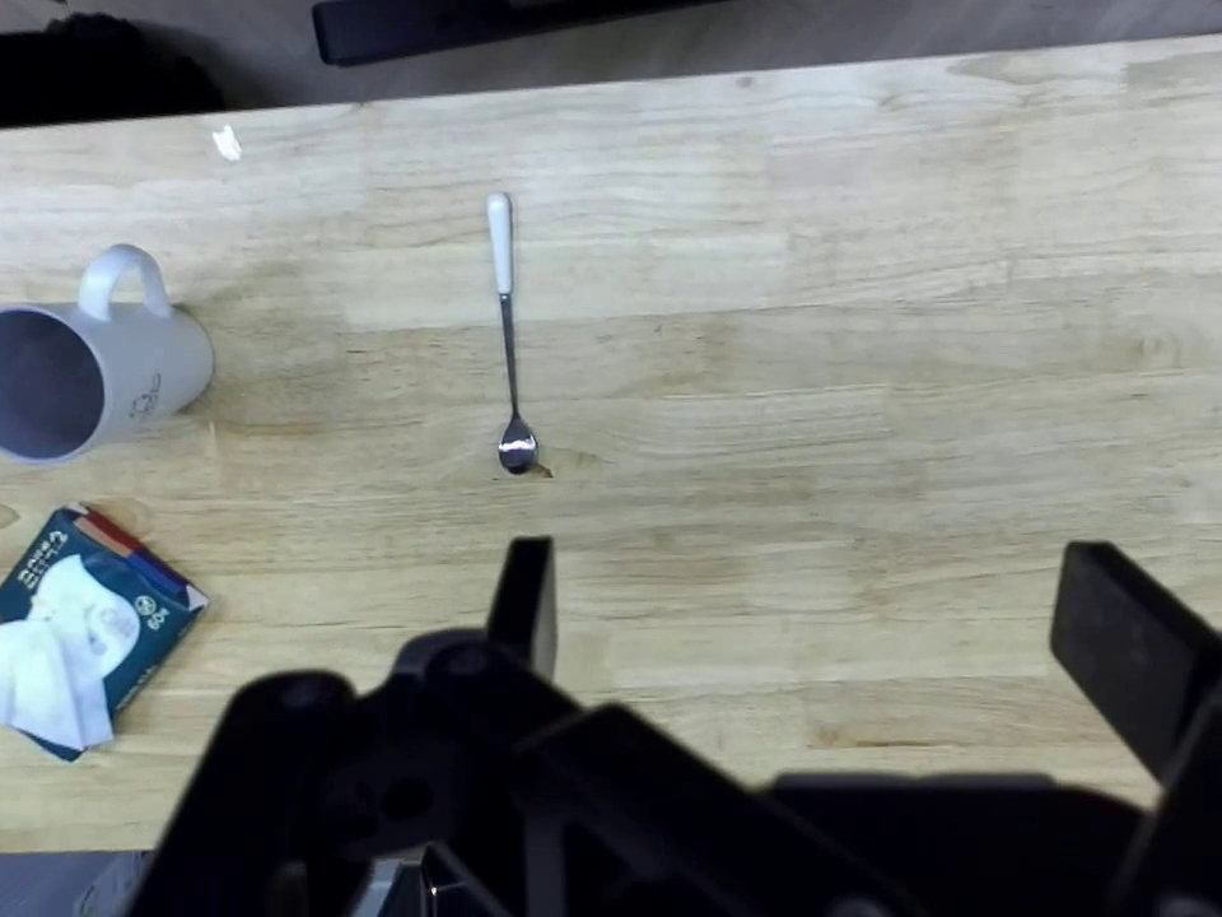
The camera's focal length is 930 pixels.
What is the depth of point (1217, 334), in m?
0.573
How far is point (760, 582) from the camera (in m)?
0.626
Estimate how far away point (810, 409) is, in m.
0.596
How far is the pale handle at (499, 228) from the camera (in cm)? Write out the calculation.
True span ≈ 6.0 cm
Edges: (498, 194), (501, 293)
Span in the image = √((501 - 498)² + (293 - 194)²) = 99 px
Distance from the camera = focal length × true span / span in the image = 930 × 6.0 / 99 = 56.4 cm
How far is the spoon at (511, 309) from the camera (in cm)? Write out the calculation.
True span ≈ 17.6 cm
Edges: (506, 194), (519, 474)
Span in the image = √((519 - 506)² + (474 - 194)²) = 280 px
Distance from the camera = focal length × true span / span in the image = 930 × 17.6 / 280 = 58.5 cm
